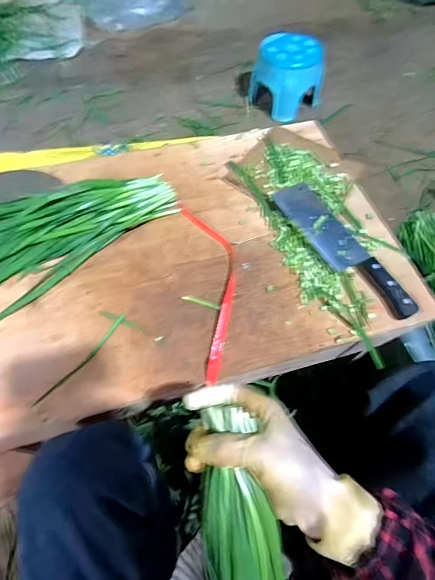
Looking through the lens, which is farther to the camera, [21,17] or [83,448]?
[21,17]

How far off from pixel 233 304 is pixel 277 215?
0.18 meters

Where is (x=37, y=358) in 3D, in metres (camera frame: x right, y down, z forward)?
(-0.230, 0.088, 0.420)

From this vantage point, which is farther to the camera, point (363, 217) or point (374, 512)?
point (363, 217)

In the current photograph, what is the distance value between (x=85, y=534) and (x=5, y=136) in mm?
1281

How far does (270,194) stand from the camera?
1.793ft

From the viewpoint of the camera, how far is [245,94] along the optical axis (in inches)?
48.91

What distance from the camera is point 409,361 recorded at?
51.4 cm

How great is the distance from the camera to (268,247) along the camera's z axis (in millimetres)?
515

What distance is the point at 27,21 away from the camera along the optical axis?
1441mm

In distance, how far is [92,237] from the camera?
496 millimetres

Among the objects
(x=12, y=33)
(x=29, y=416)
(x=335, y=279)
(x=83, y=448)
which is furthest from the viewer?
(x=12, y=33)

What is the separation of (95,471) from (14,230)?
361 mm

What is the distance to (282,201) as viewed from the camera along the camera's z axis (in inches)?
21.23

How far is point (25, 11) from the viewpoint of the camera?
4.821 feet

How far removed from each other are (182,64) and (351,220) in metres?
1.30

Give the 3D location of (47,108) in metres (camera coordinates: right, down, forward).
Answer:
(-0.625, -0.666, 1.209)

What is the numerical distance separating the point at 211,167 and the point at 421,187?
80.4 centimetres

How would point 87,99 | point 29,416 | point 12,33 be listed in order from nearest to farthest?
point 29,416
point 87,99
point 12,33

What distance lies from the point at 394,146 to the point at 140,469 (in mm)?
1265

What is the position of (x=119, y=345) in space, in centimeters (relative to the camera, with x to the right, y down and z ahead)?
(-13.0, 7.3, 43.5)

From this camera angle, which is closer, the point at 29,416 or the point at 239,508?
the point at 239,508

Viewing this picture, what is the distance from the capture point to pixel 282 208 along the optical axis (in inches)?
21.01
